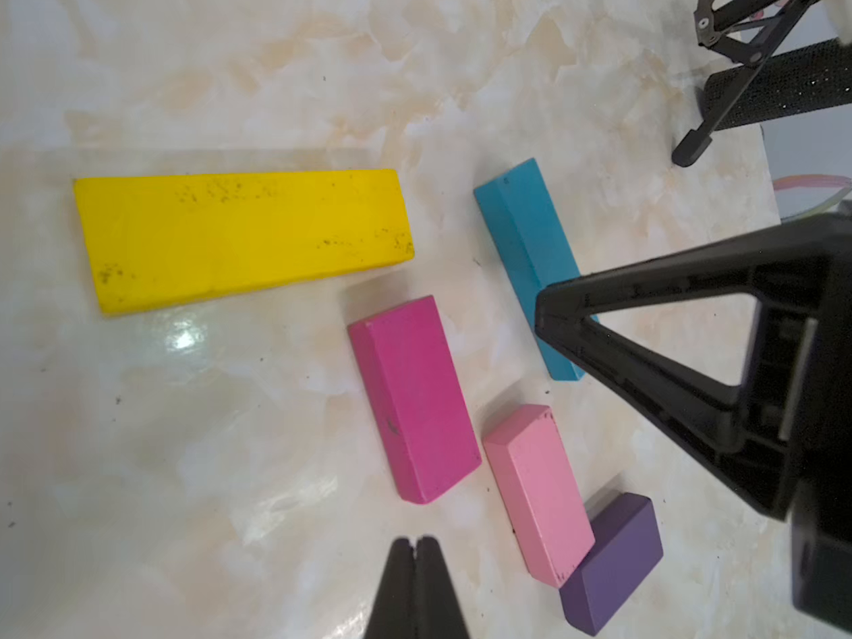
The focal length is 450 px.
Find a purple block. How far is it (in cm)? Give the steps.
Location: (622, 556)
Endpoints: (564, 613), (654, 507)
Span in the image = √((654 − 564)² + (613 − 507)²) = 139 px
Real span ≈ 6.4 cm
Distance = focal length × real span ÷ span in the image = 450 × 6.4 ÷ 139 = 20.7 cm
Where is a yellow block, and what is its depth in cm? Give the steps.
Location: (187, 238)
Endpoints: (87, 248), (401, 196)
Span in the image = √((401 − 87)² + (248 − 196)²) = 318 px
Real span ≈ 8.7 cm
Distance = focal length × real span ÷ span in the image = 450 × 8.7 ÷ 318 = 12.3 cm
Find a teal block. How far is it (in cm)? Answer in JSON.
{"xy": [515, 202], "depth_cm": 18.5}
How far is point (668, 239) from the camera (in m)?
0.285
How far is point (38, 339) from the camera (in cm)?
10.6
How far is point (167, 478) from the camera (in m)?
0.118
